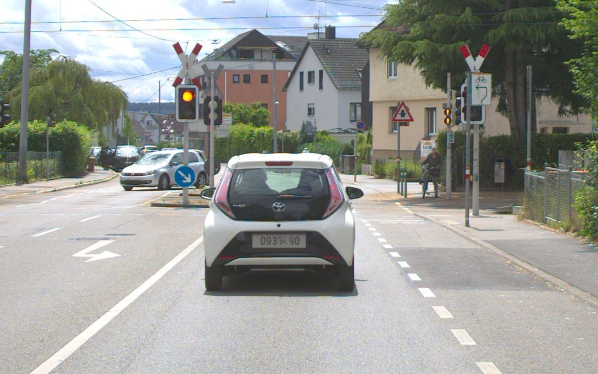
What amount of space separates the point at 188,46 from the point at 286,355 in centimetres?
3140

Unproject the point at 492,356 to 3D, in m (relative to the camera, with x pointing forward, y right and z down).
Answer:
(11.67, 1.44, 1.24)

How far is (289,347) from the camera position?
12087 mm

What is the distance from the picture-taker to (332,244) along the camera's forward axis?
16.2 m

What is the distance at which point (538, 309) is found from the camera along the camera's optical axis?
50.0 feet

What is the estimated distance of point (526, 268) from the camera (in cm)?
2066

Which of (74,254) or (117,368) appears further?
(74,254)

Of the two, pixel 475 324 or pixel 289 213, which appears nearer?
pixel 475 324

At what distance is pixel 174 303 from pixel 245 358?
3902 mm

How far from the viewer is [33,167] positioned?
2570 inches

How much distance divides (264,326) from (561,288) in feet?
17.0

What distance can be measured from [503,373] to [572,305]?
5.11m

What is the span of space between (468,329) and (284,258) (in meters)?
3.04

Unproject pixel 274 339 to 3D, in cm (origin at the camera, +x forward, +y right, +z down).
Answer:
(1256, -19, 121)

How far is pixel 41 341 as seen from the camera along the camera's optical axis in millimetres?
12405

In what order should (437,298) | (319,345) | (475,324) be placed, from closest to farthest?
(319,345) → (475,324) → (437,298)

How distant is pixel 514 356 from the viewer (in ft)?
38.5

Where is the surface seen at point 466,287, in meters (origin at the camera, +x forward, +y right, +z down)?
(17.33, 1.85, 1.10)

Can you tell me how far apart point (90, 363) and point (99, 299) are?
4.75 meters

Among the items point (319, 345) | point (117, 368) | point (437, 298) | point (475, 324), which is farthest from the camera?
point (437, 298)

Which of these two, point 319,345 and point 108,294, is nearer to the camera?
point 319,345

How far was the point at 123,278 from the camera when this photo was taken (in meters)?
18.4

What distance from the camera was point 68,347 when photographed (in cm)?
1196
